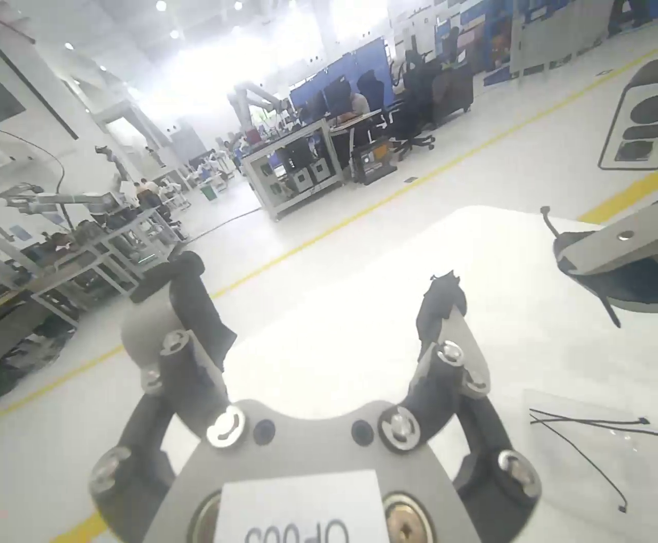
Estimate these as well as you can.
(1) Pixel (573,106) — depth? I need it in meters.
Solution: It's about 2.408 m away.
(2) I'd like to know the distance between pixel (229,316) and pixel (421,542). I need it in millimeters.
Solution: Straight line: 2133 mm.
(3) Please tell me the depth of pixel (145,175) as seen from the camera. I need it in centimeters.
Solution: Depth: 541.1 cm.
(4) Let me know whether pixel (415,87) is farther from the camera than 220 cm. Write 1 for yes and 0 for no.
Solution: 1
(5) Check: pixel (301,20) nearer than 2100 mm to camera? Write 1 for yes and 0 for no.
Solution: 0
